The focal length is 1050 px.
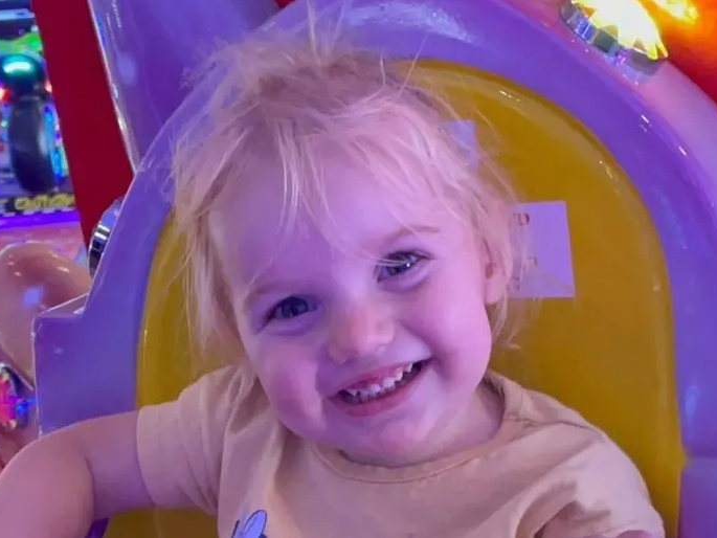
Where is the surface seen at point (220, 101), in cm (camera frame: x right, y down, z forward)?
(-8, -9, 59)

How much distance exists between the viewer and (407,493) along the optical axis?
0.56 meters

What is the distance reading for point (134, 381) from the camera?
0.67 metres

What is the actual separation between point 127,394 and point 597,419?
30cm

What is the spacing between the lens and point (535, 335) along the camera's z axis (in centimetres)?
59

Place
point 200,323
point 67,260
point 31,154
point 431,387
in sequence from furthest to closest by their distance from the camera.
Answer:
1. point 31,154
2. point 67,260
3. point 200,323
4. point 431,387

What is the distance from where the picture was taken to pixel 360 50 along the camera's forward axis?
58cm

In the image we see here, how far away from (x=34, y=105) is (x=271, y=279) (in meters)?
2.63

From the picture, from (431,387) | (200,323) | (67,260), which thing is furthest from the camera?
(67,260)

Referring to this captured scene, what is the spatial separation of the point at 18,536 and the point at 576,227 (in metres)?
0.35

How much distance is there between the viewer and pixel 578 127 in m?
0.56

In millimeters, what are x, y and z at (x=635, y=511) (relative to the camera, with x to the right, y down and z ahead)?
(134, 117, 511)

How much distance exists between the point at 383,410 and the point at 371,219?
9 centimetres

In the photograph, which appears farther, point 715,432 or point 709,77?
point 709,77

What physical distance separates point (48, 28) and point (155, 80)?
45cm

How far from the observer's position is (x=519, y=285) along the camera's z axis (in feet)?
1.92

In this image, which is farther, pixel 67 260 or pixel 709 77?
pixel 67 260

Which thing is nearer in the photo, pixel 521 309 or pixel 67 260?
pixel 521 309

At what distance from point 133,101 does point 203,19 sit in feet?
0.26

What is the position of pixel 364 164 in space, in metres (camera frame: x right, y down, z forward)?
(0.00, -0.05, 0.51)

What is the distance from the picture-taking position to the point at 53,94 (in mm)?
1151

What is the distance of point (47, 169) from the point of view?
298cm

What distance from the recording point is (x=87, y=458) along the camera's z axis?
0.63 metres
